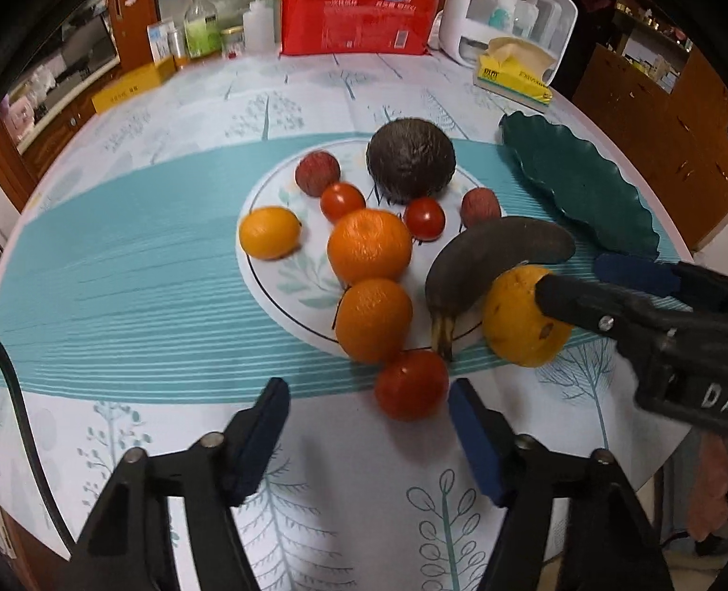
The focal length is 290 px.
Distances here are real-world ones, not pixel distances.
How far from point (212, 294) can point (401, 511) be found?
160mm

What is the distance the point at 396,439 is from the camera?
13.1 centimetres

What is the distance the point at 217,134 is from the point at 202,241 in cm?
15.2

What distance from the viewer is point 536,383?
15.0 cm

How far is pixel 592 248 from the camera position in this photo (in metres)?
0.212

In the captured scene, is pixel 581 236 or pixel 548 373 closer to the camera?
pixel 548 373

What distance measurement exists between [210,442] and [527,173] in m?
0.292

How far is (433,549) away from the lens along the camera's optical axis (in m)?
0.103

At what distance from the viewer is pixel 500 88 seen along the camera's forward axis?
1.175 feet

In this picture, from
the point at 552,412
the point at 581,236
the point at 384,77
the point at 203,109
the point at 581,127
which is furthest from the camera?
the point at 581,127

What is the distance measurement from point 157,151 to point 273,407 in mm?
311

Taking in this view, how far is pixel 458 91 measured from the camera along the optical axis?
34.4cm

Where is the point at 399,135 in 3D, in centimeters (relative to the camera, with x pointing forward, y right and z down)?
(16.5, 2.2, -10.2)

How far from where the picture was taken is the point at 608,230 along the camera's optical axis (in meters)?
0.225

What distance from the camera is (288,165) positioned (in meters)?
0.218

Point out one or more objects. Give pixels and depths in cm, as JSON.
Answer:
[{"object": "dark avocado", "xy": [411, 166], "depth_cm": 16.7}, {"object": "red tomato", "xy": [411, 385], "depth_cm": 11.8}, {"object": "white plate", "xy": [292, 291], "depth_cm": 16.5}]

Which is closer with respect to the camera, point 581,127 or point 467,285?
point 467,285

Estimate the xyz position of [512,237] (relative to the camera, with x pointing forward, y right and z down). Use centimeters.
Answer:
(15.9, 9.0, -3.6)
